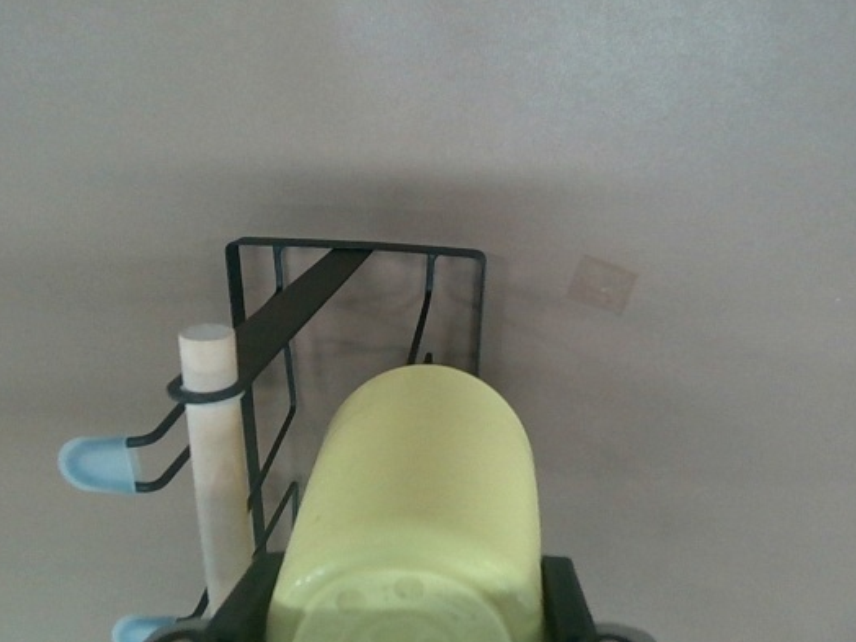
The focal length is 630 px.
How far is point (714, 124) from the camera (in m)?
0.287
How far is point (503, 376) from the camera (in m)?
0.342
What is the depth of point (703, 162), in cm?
29.4
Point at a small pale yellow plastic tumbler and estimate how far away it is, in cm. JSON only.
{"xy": [407, 615], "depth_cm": 11.7}
